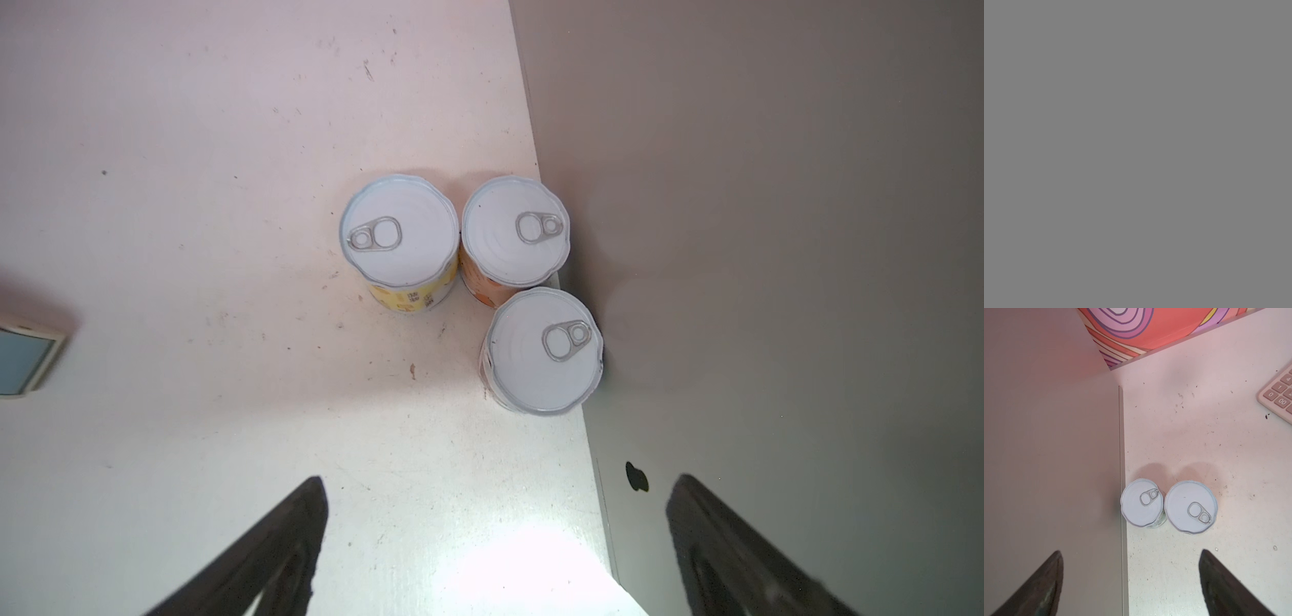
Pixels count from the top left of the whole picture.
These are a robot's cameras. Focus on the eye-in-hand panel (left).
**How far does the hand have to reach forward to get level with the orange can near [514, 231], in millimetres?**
163mm

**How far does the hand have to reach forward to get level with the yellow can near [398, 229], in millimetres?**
154mm

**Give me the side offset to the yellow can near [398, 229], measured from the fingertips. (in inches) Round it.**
Left 2in

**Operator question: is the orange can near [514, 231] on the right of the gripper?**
Yes

